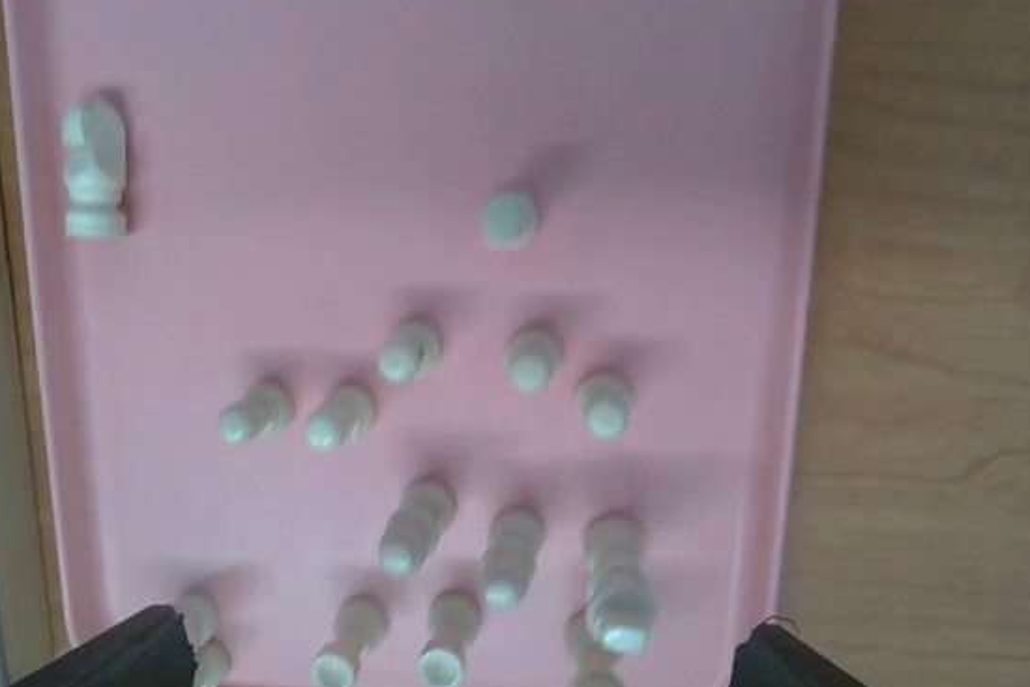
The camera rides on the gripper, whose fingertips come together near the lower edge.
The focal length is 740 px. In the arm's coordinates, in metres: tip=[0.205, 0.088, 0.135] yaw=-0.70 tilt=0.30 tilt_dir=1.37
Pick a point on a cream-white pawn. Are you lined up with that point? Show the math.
Cream-white pawn: pixel (360, 624)
Going straight down, the gripper lands at: (533, 437)
Gap right in the image ≈ -0.052 m
Gap up in the image ≈ -0.061 m
Image right, in the arm's axes = (cos(yaw), sin(yaw)) = (cos(-0.70), sin(-0.70)) = (0.765, -0.644)
Image up, in the arm's axes = (-sin(yaw), cos(yaw)) = (0.644, 0.765)
Move = gap right × image right + gap up × image up = -0.052 × (0.765, -0.644) + (-0.061) × (0.644, 0.765) = (-0.079, -0.013) m
New position = tip + move = (0.205, 0.088) + (-0.079, -0.013) = (0.126, 0.075) m
Distance to move = √((-0.079)² + (-0.013)²) = 0.080 m
Lined up (within 0.02 m)? 0.080 ≥ 0.02, so no
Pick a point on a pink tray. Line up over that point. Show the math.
Pink tray: pixel (332, 105)
Going straight down, the gripper lands at: (533, 437)
Gap right in the image ≈ -0.058 m
Gap up in the image ≈ 0.094 m
Image right, in the arm's axes = (cos(yaw), sin(yaw)) = (cos(-0.70), sin(-0.70)) = (0.765, -0.644)
Image up, in the arm's axes = (-sin(yaw), cos(yaw)) = (0.644, 0.765)
Move = gap right × image right + gap up × image up = -0.058 × (0.765, -0.644) + 0.094 × (0.644, 0.765) = (0.016, 0.109) m
New position = tip + move = (0.205, 0.088) + (0.016, 0.109) = (0.221, 0.197) m
Distance to move = √(0.016² + 0.109²) = 0.110 m
Lined up already (within 0.02 m)? 0.110 ≥ 0.02, so no
